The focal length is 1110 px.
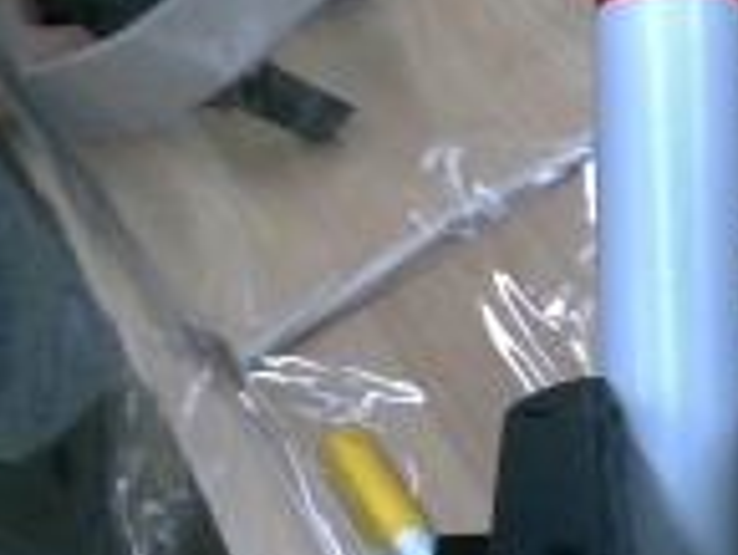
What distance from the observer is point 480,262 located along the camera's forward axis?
1.369 ft

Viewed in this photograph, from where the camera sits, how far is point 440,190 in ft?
1.44

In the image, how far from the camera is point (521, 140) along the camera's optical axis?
0.44m

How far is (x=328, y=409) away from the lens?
1.315ft

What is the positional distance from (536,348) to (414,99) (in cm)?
12.9

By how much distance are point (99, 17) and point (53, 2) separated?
0.053 feet

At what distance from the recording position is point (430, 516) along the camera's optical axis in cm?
36.9

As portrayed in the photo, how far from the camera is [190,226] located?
0.46m

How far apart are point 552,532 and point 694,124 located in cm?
5.1

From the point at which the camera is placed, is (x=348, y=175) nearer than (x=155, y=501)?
No

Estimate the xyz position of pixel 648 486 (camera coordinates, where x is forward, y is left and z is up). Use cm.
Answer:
(10.1, -2.7, -2.0)

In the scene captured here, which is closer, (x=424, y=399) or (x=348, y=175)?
(x=424, y=399)

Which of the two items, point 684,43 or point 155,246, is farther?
point 155,246

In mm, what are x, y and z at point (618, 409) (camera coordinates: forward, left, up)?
(107, -25, -13)

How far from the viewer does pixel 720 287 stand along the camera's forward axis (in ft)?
0.34

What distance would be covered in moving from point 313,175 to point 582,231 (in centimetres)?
11.2

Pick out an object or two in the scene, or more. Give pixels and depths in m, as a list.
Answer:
- red-capped marker [669,292]: 0.105 m

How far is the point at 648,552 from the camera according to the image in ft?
0.33
